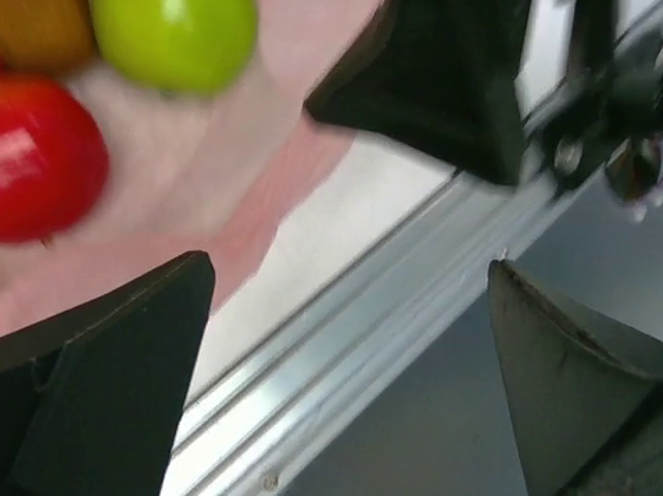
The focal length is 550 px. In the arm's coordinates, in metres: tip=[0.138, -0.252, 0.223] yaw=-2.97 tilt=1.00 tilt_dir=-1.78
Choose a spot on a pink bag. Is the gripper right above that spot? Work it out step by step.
Pink bag: pixel (207, 178)
Going straight down, the gripper lands at: (192, 235)
Error right in the picture ~ 0.007 m
Error up in the picture ~ 0.035 m
Picture right, in the arm's axes = (cos(yaw), sin(yaw)) = (cos(-2.97), sin(-2.97)) = (-0.985, -0.171)
Picture up, in the arm's axes = (-sin(yaw), cos(yaw)) = (0.171, -0.985)
Move = error right * picture right + error up * picture up = 0.007 * (-0.985, -0.171) + 0.035 * (0.171, -0.985) = (-0.001, -0.036) m
Target = tip + move = (0.138, -0.252) + (-0.001, -0.036) = (0.137, -0.288) m
Length of the move = sqrt((-0.001)**2 + (-0.036)**2) = 0.036 m
Lined up (within 0.02 m)? 0.036 >= 0.02, so no
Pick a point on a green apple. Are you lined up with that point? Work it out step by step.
Green apple: pixel (172, 6)
Going straight down, the gripper lands at: (192, 235)
Error right in the picture ~ -0.027 m
Error up in the picture ~ 0.107 m
Picture right, in the arm's axes = (cos(yaw), sin(yaw)) = (cos(-2.97), sin(-2.97)) = (-0.985, -0.171)
Picture up, in the arm's axes = (-sin(yaw), cos(yaw)) = (0.171, -0.985)
Move = error right * picture right + error up * picture up = -0.027 * (-0.985, -0.171) + 0.107 * (0.171, -0.985) = (0.045, -0.101) m
Target = tip + move = (0.138, -0.252) + (0.045, -0.101) = (0.183, -0.353) m
Length of the move = sqrt(0.045**2 + (-0.101)**2) = 0.111 m
Lined up (within 0.02 m)? 0.111 >= 0.02, so no
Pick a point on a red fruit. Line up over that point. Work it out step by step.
Red fruit: pixel (15, 151)
Going straight down, the gripper lands at: (192, 235)
Error right in the picture ~ -0.088 m
Error up in the picture ~ 0.040 m
Picture right, in the arm's axes = (cos(yaw), sin(yaw)) = (cos(-2.97), sin(-2.97)) = (-0.985, -0.171)
Picture up, in the arm's axes = (-sin(yaw), cos(yaw)) = (0.171, -0.985)
Move = error right * picture right + error up * picture up = -0.088 * (-0.985, -0.171) + 0.040 * (0.171, -0.985) = (0.094, -0.024) m
Target = tip + move = (0.138, -0.252) + (0.094, -0.024) = (0.232, -0.276) m
Length of the move = sqrt(0.094**2 + (-0.024)**2) = 0.097 m
Lined up before moving (within 0.02 m)? 0.097 >= 0.02, so no
